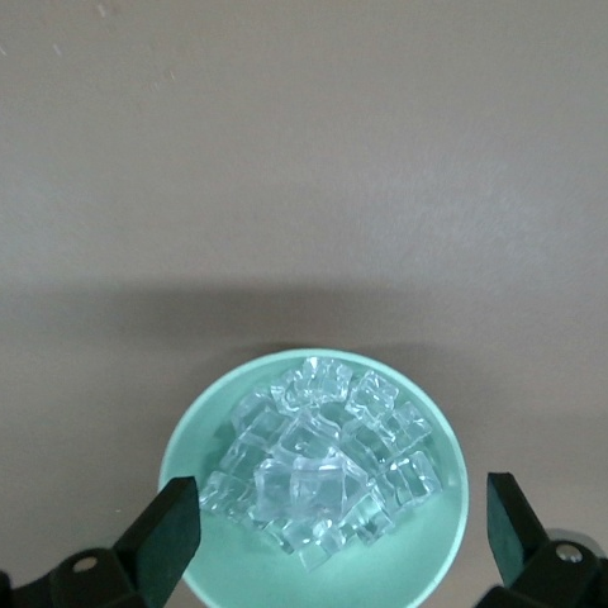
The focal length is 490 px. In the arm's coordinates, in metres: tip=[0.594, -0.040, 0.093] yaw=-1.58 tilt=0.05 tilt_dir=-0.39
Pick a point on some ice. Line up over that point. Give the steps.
Ice: pixel (370, 402)
Going straight down, the gripper lands at: (348, 423)
Offset right in the image ≈ 0.010 m
Offset up in the image ≈ 0.011 m
Image right, in the arm's axes = (cos(yaw), sin(yaw)) = (cos(-1.58), sin(-1.58)) = (-0.009, -1.000)
Image up, in the arm's axes = (-sin(yaw), cos(yaw)) = (1.000, -0.009)
Move = offset right × image right + offset up × image up = 0.010 × (-0.009, -1.000) + 0.011 × (1.000, -0.009) = (0.011, -0.010) m
New position = tip + move = (0.594, -0.040) + (0.011, -0.010) = (0.605, -0.050) m
Distance to move = √(0.011² + (-0.010)²) = 0.015 m
Lined up before the move (within 0.02 m)? 0.015 < 0.02, so yes
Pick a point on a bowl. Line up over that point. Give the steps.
Bowl: pixel (236, 569)
Going straight down, the gripper lands at: (348, 423)
Offset right in the image ≈ -0.054 m
Offset up in the image ≈ -0.069 m
Image right, in the arm's axes = (cos(yaw), sin(yaw)) = (cos(-1.58), sin(-1.58)) = (-0.009, -1.000)
Image up, in the arm's axes = (-sin(yaw), cos(yaw)) = (1.000, -0.009)
Move = offset right × image right + offset up × image up = -0.054 × (-0.009, -1.000) + (-0.069) × (1.000, -0.009) = (-0.069, 0.055) m
New position = tip + move = (0.594, -0.040) + (-0.069, 0.055) = (0.525, 0.015) m
Distance to move = √((-0.069)² + 0.055²) = 0.088 m
Lined up before the move (within 0.02 m)? 0.088 ≥ 0.02, so no
